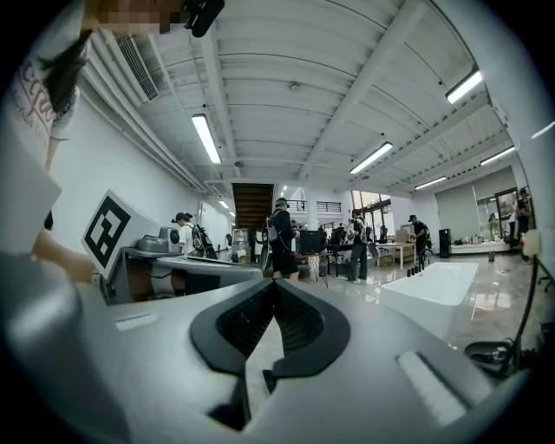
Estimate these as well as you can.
**Which one's further back, point (359, 144) or point (199, 161)?**
Point (199, 161).

**Checking: how far is point (168, 137) from my camera right now? No need to be exact. Say it as you would aloud.**
Five feet.

**Camera-to-point (259, 160) range? No need to be exact. Say it as you would aloud.**
Nine feet.

**what is distance of point (355, 289) to the camera
No need to be exact. Say it as you would aloud.**
Seven feet.

**I'd like to know which is nearer the camera: point (326, 181) or point (392, 288).**
Point (392, 288).

**Estimate the real-world distance between point (259, 160) and point (355, 289). No need to be exact. Say it as you would aloud.**
Eleven feet.

